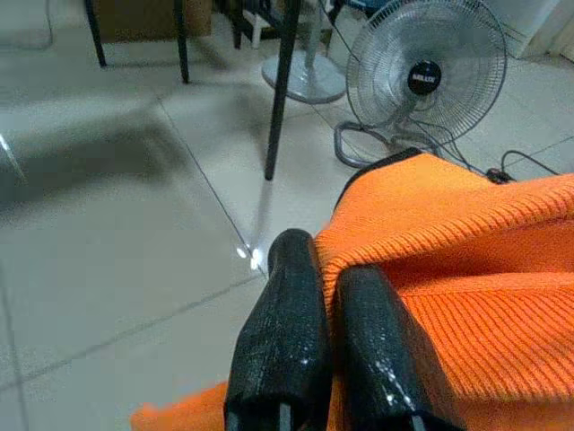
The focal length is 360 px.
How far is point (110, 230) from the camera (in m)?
0.885
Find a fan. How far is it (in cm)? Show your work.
Location: (425, 77)
Endpoints: (347, 83), (502, 83)
Span in pixels = 502 − 347 = 155 px
True span ≈ 45.2 cm
Depth = focal length × true span / span in pixels = 360 × 45.2 / 155 = 105.0 cm
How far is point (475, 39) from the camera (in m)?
1.027
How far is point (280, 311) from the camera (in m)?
0.065
